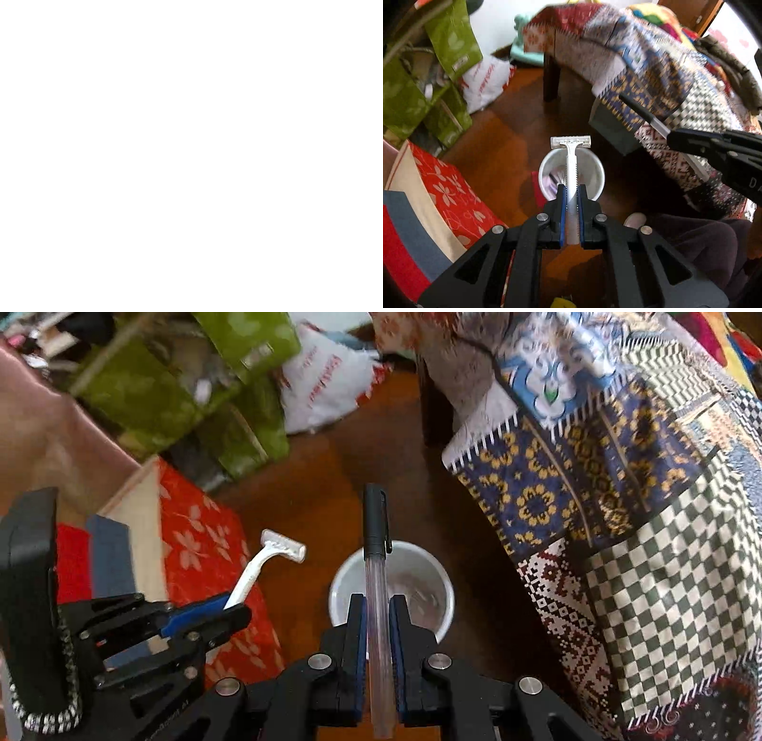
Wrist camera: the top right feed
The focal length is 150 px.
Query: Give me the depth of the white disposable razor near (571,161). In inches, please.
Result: The white disposable razor near (571,161) sits about 5.2 in away.
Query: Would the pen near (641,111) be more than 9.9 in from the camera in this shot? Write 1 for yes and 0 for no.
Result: 0
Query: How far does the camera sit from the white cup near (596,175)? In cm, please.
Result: Close to 43.3 cm.
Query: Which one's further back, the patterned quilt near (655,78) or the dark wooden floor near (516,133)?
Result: The dark wooden floor lies farther out.
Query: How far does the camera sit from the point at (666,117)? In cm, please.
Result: It's 28.1 cm away.
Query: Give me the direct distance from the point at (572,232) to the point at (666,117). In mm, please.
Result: Best guess: 316 mm.
